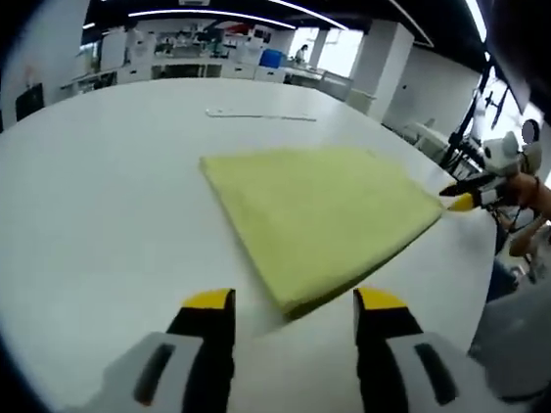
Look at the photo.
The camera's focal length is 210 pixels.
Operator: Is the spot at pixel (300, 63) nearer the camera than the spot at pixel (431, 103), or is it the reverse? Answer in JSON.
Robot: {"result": "spot at pixel (431, 103)"}
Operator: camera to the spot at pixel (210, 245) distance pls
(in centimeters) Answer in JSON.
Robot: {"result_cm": 17.5}
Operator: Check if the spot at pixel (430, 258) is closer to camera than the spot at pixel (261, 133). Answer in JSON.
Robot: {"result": true}
